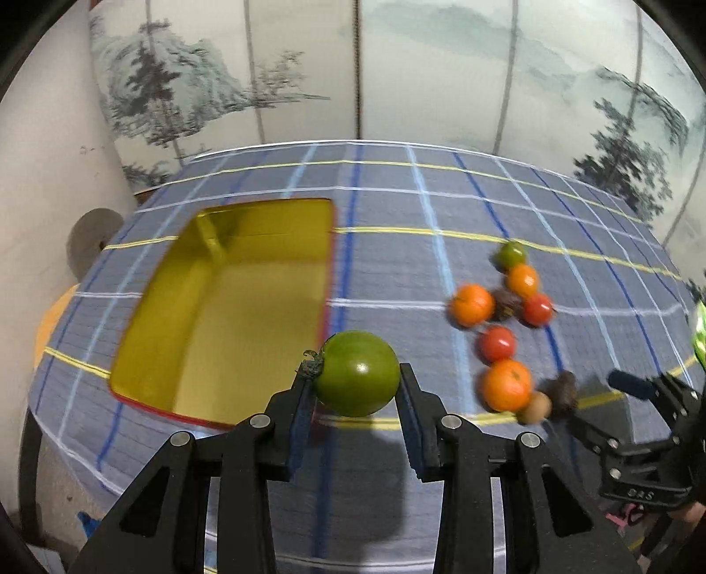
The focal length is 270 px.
The range from the camera to the red toffee tin seen at (x=219, y=317) is 240 millimeters.
A string stretched from the red toffee tin seen at (x=219, y=317) to the green tomato seen at (x=358, y=379) would measure 195 millimeters.
Measured point to point, the spot at (x=566, y=418) and the spot at (x=300, y=74) are 1124 millimeters apart.
From the look of it, the green tomato seen at (x=358, y=379) is 97 millimeters from the camera.
The scene depth at the spot at (x=348, y=91) is 707 millimeters.
The spot at (x=533, y=132) has a depth from the camera of 664 millimeters.
The range from the camera to the spot at (x=300, y=74) is 712 millimeters.
Of the two, the spot at (x=564, y=372) and the spot at (x=292, y=70), the farther is the spot at (x=292, y=70).
